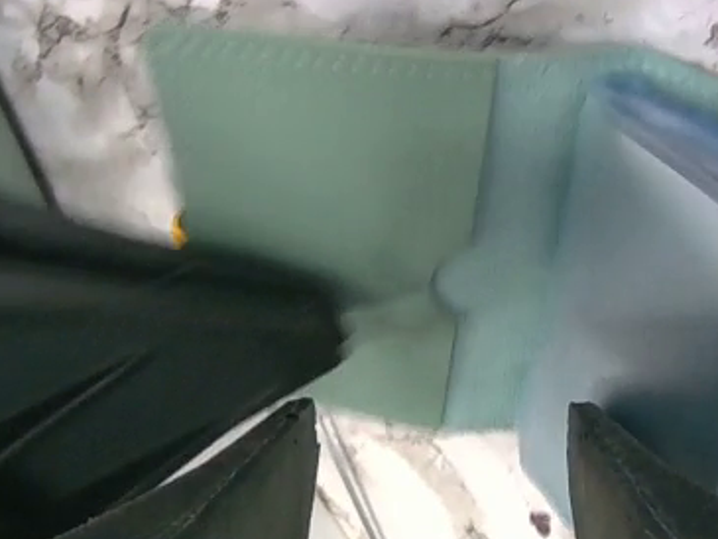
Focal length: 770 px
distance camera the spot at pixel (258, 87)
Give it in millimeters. 141 millimeters
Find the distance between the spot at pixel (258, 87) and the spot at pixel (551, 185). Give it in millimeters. 57 millimeters
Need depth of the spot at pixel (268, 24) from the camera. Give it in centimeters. 20.9 centimeters
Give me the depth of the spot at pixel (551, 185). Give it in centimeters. 14.7 centimeters
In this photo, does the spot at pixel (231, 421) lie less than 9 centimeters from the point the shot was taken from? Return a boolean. False
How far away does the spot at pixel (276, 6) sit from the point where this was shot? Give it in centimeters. 20.3 centimeters
